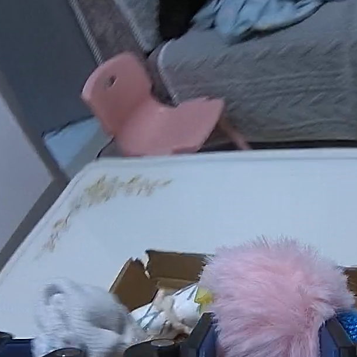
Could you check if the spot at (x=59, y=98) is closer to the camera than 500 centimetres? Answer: yes
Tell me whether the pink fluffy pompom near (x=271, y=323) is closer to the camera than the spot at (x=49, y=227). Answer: yes
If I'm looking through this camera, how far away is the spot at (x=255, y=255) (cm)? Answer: 13.4 centimetres
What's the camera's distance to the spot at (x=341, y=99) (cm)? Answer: 107.1 centimetres
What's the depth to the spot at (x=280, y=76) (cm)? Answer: 111.4 centimetres
